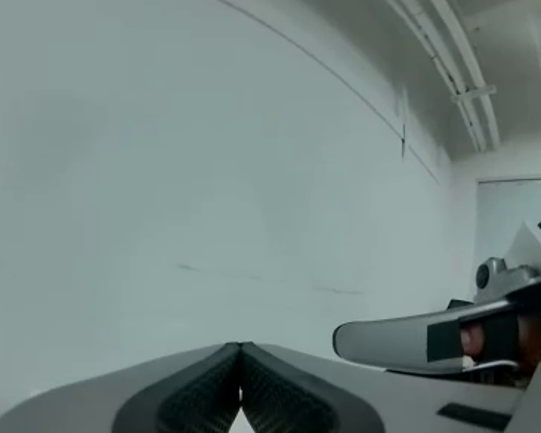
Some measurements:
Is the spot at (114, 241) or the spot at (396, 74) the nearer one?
The spot at (114, 241)
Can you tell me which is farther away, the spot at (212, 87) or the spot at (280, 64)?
The spot at (280, 64)
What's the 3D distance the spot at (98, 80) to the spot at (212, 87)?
Approximately 380 millimetres
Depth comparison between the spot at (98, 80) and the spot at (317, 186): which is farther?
The spot at (317, 186)
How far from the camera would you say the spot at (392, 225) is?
Approximately 1357 millimetres
